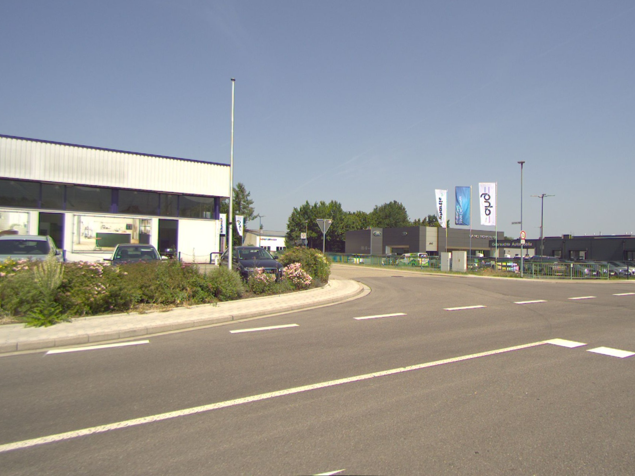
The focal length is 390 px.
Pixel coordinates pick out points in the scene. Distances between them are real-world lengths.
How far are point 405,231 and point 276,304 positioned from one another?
196ft

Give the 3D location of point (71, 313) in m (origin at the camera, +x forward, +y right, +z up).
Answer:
(8.74, -5.26, -1.55)

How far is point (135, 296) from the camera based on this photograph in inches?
383

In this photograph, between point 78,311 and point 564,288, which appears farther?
point 564,288

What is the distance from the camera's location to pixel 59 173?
22668mm

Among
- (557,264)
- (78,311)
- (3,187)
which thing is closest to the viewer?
(78,311)

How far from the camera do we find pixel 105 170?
934 inches

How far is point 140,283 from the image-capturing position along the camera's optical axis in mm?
10138

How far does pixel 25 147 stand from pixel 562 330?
84.9 feet

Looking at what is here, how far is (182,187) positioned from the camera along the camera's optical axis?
25.6 m

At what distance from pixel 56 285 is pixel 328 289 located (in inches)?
310

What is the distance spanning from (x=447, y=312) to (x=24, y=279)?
948cm

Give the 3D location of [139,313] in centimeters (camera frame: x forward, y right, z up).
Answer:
(913, -402, -164)

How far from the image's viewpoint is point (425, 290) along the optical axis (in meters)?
14.7

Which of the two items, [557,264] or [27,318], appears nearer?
[27,318]

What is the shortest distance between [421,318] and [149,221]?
21.0 meters

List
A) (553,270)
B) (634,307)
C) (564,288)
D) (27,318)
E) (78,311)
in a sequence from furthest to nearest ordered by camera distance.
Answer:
(553,270) > (564,288) > (634,307) > (78,311) > (27,318)

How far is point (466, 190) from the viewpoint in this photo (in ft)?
119

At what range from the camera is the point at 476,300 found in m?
11.9

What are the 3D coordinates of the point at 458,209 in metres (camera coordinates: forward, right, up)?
(36.14, 13.31, 2.59)

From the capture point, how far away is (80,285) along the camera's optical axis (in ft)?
29.5

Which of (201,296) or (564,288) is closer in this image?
(201,296)

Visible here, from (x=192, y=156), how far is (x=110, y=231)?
6550 mm
